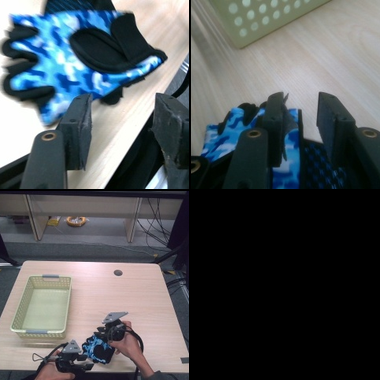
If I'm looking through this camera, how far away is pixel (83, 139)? 7.8 centimeters
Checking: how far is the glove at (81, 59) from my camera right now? 13.7 centimeters
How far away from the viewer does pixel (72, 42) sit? 14.0 centimeters
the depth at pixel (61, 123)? 7.2 centimeters
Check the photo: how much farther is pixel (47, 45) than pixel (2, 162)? 2.5 centimeters
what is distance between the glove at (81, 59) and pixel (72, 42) 1.7 centimeters
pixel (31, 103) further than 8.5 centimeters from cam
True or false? True
